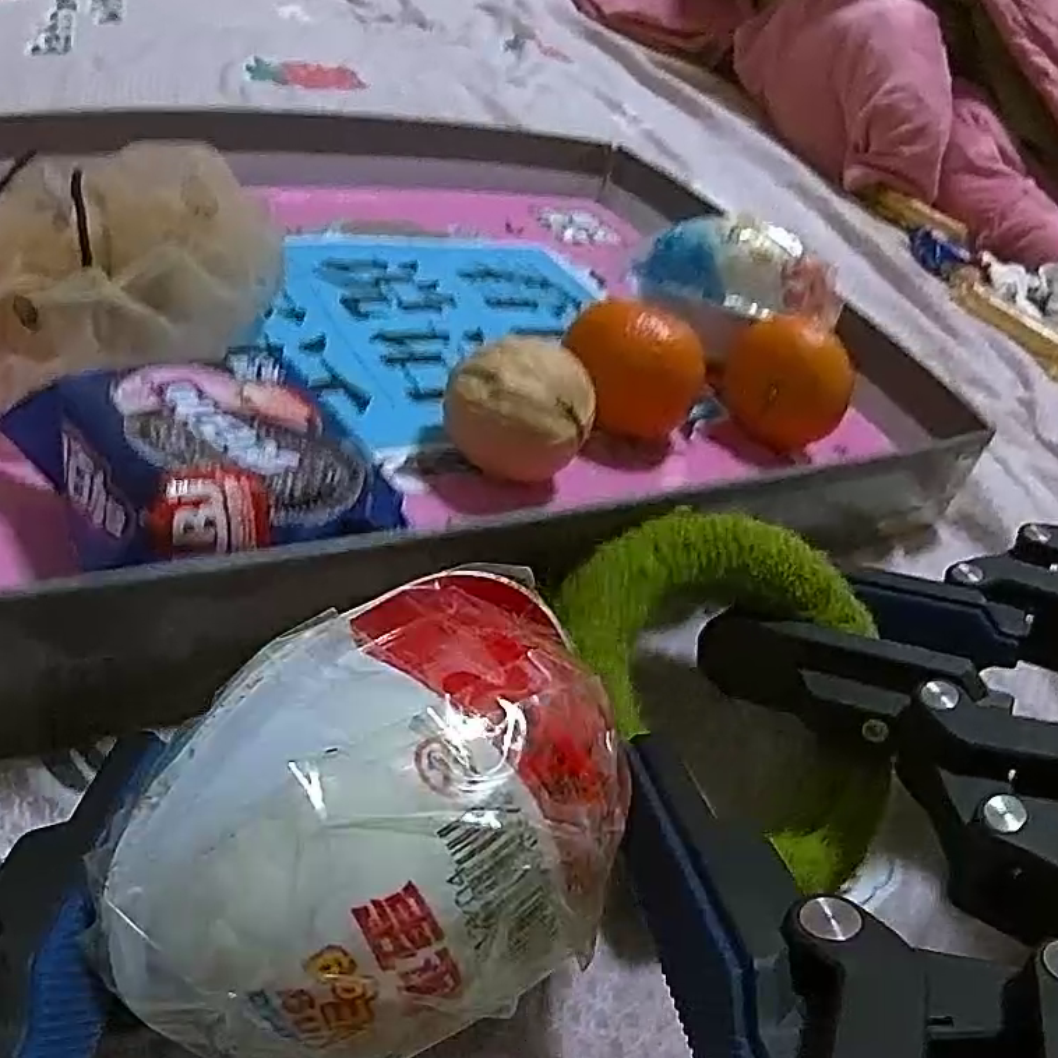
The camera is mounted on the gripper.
Suppose a depth sensor's output is colored so far things are bright and near things are dark. Which of the wrapped red-and-white toy egg at (374, 825) or the blue cookie packet at (207, 476) shows up brighter?
Answer:
the blue cookie packet
If only the left half of the picture were blacked out, would the grey tray at (81, 644) be mostly blacked out too?
Answer:
yes
Which side of the photo is the blue cookie packet at (207, 476) on, right or left?
Answer:
left
For the wrapped red-and-white toy egg at (374, 825) and the walnut to be equally far from the camera by moving only the walnut, should the walnut go away from the camera or toward the camera?
Answer:
toward the camera
If the walnut were packed so it is in the same image column as the blue cookie packet at (207, 476), would that mean pushing it left?
Answer:
yes
